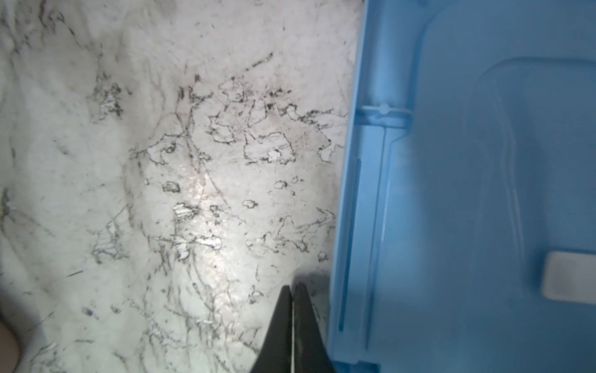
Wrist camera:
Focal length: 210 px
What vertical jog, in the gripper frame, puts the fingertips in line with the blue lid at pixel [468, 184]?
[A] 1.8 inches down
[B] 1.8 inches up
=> [B] 1.8 inches up
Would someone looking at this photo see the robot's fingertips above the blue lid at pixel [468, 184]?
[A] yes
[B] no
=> [B] no
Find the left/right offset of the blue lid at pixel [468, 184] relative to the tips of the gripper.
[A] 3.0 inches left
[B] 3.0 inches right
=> [B] 3.0 inches right
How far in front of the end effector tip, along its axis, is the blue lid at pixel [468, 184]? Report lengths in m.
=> 0.015 metres
